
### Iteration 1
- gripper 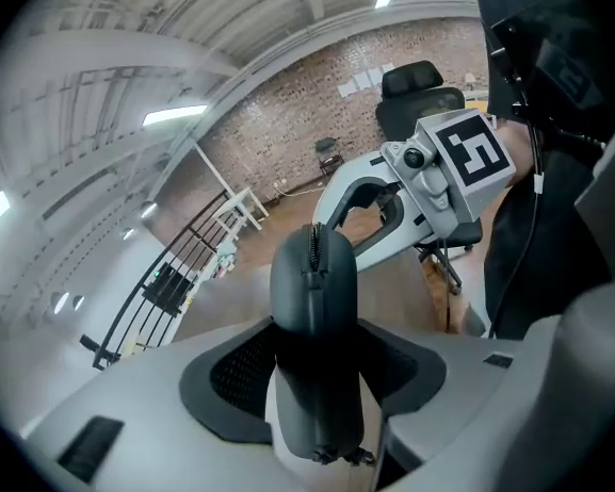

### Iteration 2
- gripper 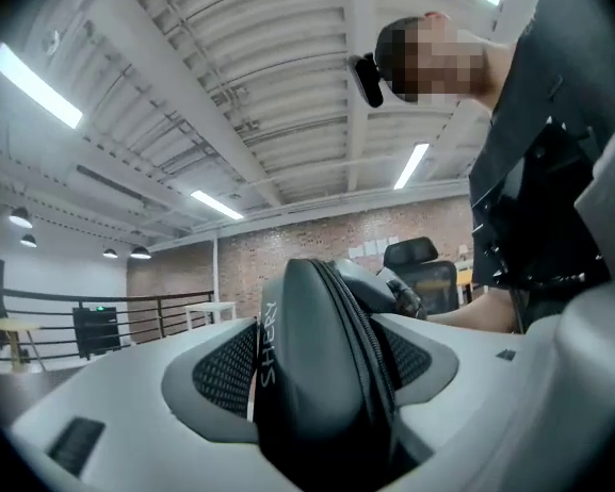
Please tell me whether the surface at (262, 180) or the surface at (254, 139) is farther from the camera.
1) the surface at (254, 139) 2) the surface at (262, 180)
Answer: 2)
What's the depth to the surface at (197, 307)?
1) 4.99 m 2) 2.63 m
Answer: 2)
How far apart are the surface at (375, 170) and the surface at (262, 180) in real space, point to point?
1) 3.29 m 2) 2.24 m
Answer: 2)
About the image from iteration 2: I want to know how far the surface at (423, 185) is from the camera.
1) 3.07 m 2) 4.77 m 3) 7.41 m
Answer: 1)
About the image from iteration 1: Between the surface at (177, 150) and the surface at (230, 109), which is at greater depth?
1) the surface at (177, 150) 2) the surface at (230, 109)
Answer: 1)
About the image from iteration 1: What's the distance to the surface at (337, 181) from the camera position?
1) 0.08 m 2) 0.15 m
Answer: 2)
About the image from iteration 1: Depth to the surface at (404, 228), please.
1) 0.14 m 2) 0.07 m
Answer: 1)
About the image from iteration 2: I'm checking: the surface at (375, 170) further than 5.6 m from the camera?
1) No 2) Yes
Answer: 1)
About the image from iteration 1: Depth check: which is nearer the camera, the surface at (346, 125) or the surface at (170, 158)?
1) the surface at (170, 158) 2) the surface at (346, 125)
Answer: 2)
